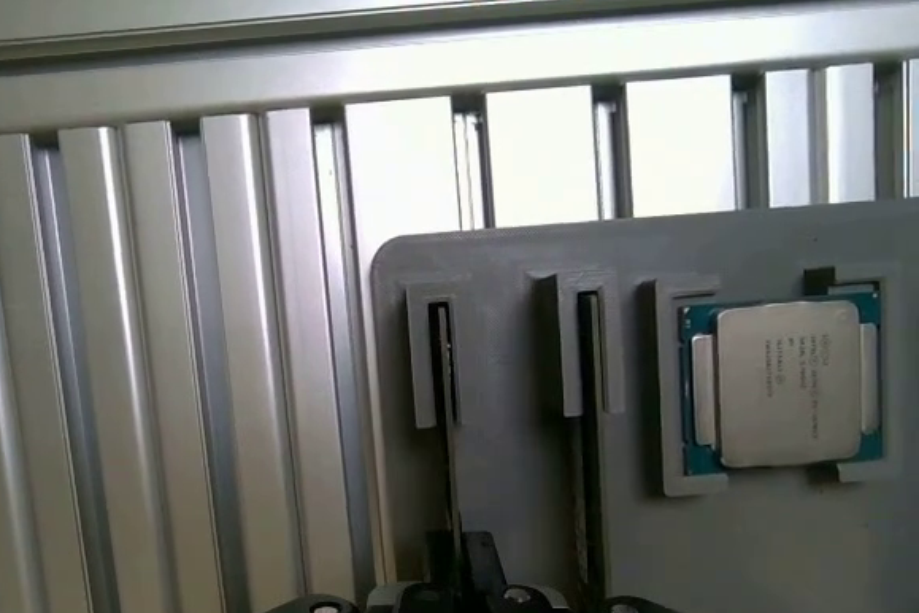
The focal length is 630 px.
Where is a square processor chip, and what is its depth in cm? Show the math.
Pixel: (780, 375)
Opposite edges: (682, 390), (877, 375)
Apparent span = √((877 - 682)² + (390 - 375)²) = 196 px
Actual span ≈ 5.1 cm
Distance from the camera = focal length · actual span / apparent span = 630 · 5.1 / 196 = 16.4 cm
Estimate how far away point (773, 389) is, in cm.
15.9
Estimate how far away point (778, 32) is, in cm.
17.5
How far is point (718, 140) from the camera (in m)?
0.176
